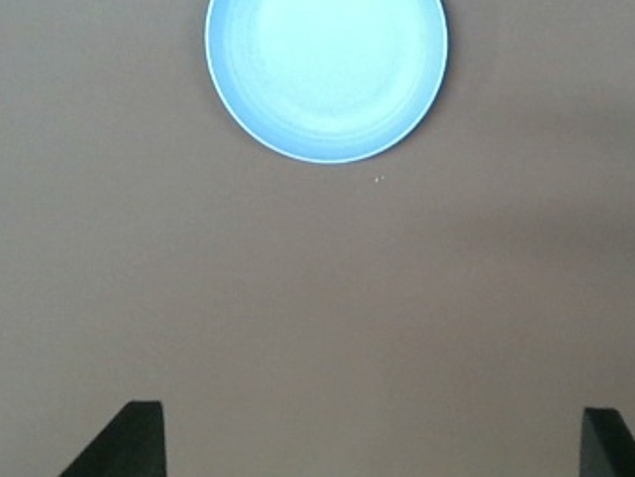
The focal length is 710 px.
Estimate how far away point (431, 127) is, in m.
0.618
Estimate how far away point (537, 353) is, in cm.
66.7
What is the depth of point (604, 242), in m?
0.640
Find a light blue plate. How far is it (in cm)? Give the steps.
Location: (325, 19)
Opposite edges: (207, 41), (446, 41)
Size in the image = 446 - 207 = 239 px
Actual size: about 19.7 cm
Distance from the camera = focal length * actual size / size in the image = 710 * 19.7 / 239 = 58.5 cm
